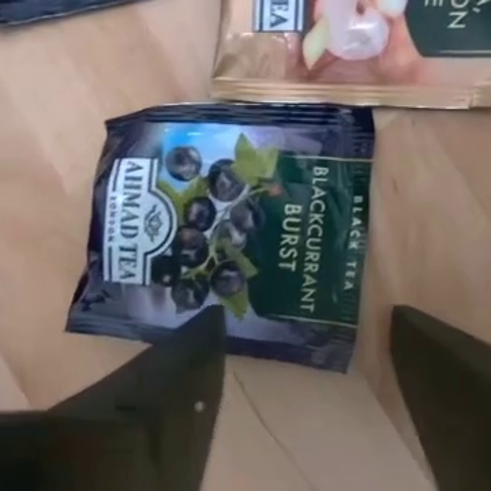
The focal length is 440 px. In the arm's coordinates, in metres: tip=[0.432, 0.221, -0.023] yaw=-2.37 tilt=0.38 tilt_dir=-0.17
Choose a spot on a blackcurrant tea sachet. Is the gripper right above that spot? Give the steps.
Blackcurrant tea sachet: at (229, 227)
Where the gripper would land: (314, 323)
Error right in the image ≈ -0.014 m
Error up in the image ≈ 0.024 m
Image right, in the arm's axes = (cos(yaw), sin(yaw)) = (cos(-2.37), sin(-2.37)) = (-0.717, -0.697)
Image up, in the arm's axes = (-sin(yaw), cos(yaw)) = (0.697, -0.717)
Move = error right * image right + error up * image up = -0.014 * (-0.717, -0.697) + 0.024 * (0.697, -0.717) = (0.027, -0.007) m
Goal = tip + move = (0.432, 0.221) + (0.027, -0.007) = (0.459, 0.214) m
Length of the move = sqrt(0.027^2 + (-0.007)^2) = 0.028 m
Lined up (within 0.02 m)? 0.028 >= 0.02, so no
